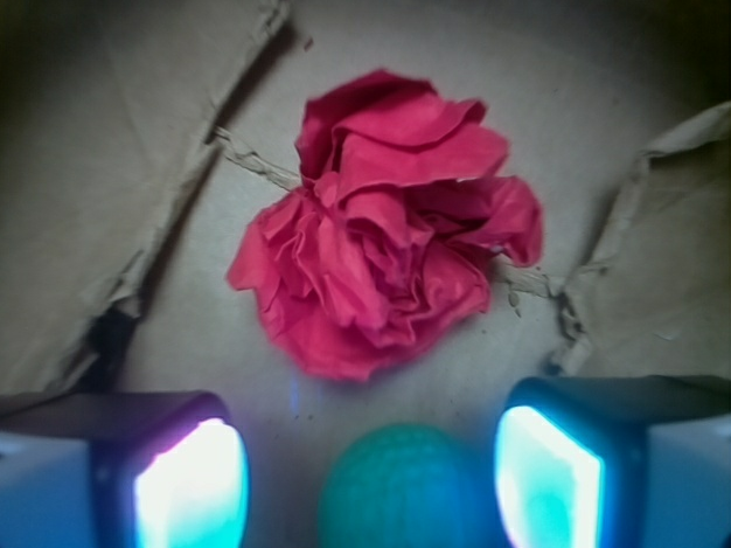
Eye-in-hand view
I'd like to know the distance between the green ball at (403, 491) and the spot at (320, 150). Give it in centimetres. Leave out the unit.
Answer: 6.4
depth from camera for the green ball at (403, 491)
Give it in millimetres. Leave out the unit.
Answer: 67
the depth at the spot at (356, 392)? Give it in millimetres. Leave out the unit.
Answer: 97
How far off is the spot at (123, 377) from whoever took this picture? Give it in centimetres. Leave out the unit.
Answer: 9.4
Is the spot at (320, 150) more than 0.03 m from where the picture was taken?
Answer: Yep
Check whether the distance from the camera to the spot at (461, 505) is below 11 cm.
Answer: Yep
